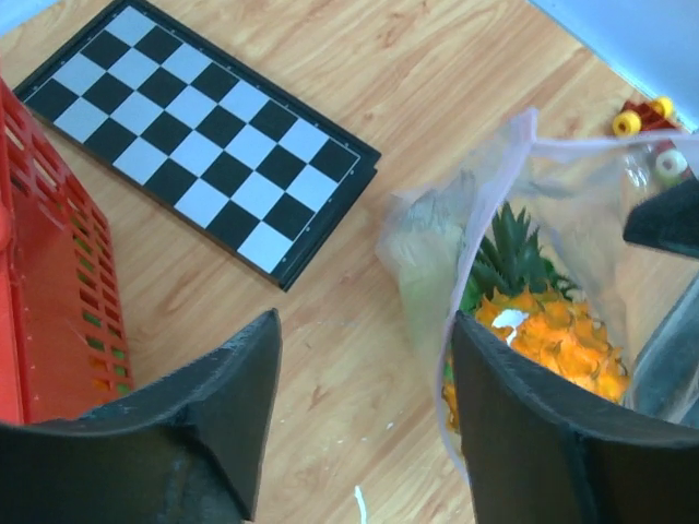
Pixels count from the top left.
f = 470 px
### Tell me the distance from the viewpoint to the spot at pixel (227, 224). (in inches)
Looks like 16.9 in.

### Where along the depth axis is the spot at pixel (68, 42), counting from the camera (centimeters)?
It's about 47.5 cm away.

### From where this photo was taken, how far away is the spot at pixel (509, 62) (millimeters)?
540 mm, roughly.

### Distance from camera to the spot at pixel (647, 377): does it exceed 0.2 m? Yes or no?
Yes.

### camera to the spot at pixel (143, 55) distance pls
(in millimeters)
Looks like 473 mm.

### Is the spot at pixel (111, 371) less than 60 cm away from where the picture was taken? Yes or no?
Yes.

